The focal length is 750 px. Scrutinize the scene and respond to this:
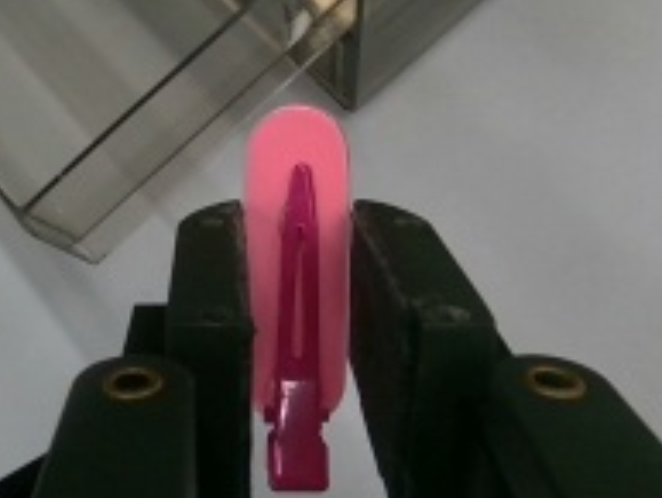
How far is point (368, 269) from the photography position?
87mm

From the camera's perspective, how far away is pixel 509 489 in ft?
0.228

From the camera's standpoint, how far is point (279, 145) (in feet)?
0.291

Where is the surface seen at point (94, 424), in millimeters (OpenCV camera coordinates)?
(-21, 15, 63)

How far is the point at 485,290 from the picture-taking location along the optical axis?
184mm

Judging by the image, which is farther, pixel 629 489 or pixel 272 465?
pixel 272 465

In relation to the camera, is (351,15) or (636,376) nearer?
(351,15)

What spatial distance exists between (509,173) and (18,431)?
0.449 feet

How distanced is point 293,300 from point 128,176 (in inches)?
2.78

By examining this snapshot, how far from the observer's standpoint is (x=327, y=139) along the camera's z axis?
0.089 metres

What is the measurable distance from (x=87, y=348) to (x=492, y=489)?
132 mm

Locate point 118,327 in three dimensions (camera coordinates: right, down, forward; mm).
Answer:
(-53, 20, 182)

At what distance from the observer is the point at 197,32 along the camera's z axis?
0.662 feet

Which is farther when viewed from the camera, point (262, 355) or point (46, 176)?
point (46, 176)

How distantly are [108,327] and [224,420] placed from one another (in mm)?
117

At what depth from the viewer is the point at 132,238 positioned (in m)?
0.188

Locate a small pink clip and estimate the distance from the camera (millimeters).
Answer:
(300, 279), 89 millimeters

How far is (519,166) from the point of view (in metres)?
0.192
